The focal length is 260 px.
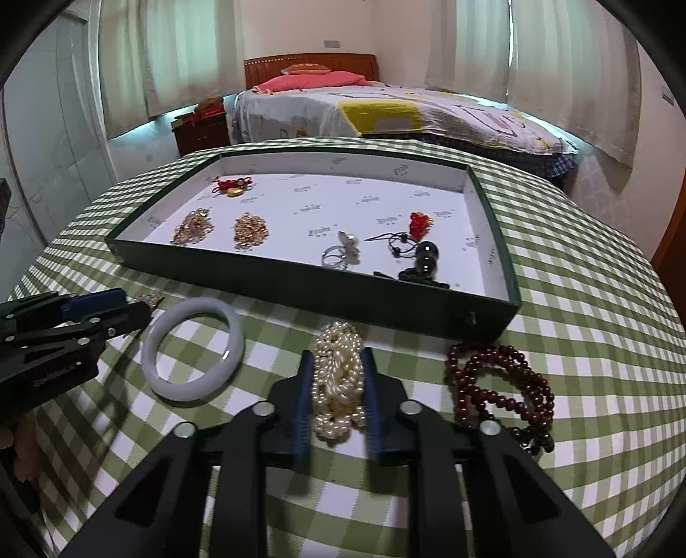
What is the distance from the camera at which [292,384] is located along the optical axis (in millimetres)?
90

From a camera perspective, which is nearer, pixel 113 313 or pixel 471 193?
pixel 113 313

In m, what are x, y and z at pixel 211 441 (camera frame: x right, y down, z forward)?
(-0.037, 0.044, 0.064)

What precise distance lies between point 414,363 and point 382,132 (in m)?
0.569

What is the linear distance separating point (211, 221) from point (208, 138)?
6.804 ft

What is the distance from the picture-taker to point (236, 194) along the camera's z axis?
0.270 metres

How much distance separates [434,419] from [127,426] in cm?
15.4

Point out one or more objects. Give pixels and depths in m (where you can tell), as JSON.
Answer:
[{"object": "white bangle", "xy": [193, 348]}, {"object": "dark red bead bracelet", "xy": [497, 386]}, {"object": "dark green tray", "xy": [300, 283], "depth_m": 0.136}, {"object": "pearl strand", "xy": [339, 378]}]

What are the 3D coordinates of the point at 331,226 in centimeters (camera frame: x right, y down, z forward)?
(-0.3, -5.6, 21.3)

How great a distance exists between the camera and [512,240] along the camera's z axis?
0.202 metres

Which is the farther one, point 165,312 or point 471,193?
point 471,193

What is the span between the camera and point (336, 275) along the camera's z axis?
124 millimetres

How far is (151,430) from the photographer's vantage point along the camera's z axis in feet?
0.328

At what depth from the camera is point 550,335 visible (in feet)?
0.425

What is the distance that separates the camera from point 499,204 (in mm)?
250

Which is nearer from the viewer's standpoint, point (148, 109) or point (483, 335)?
point (483, 335)

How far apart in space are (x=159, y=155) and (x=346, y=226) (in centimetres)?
261.6

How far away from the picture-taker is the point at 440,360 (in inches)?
5.02
